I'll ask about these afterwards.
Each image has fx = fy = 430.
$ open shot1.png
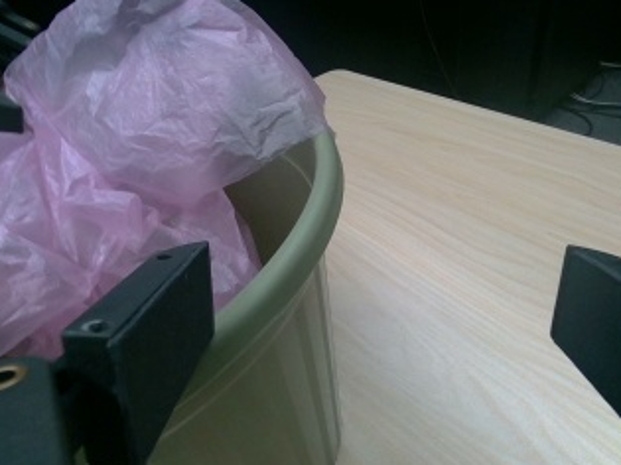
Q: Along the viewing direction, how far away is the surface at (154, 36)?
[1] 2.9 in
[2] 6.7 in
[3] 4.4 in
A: 2
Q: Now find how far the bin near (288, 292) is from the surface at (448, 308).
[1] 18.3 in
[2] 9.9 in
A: 2
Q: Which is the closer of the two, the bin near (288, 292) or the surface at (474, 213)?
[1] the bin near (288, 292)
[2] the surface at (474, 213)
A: 1
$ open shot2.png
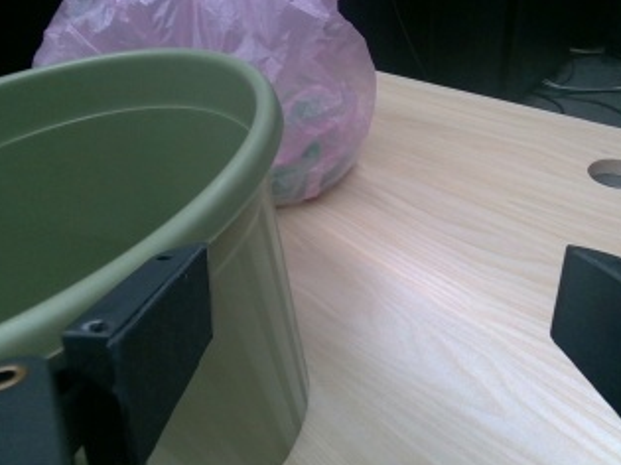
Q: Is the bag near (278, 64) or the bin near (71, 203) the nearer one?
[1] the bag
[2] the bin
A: 2
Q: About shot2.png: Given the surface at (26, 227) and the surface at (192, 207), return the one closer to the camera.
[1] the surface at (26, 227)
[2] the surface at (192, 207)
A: 2
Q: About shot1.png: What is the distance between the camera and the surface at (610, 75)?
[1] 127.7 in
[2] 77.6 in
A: 2
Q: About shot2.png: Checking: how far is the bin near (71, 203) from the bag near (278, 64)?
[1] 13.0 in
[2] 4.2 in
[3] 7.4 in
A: 3
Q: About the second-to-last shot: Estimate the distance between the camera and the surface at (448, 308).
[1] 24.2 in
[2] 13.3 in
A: 2
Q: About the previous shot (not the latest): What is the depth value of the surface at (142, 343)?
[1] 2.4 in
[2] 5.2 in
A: 1
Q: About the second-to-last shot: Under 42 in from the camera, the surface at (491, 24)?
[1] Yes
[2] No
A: 2
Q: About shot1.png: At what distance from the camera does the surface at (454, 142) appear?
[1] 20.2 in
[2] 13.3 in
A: 1
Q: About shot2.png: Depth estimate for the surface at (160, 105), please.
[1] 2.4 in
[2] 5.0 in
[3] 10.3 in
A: 3
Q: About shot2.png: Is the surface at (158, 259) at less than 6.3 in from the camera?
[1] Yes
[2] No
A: 1
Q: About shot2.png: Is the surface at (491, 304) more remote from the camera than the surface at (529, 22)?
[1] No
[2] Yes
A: 1
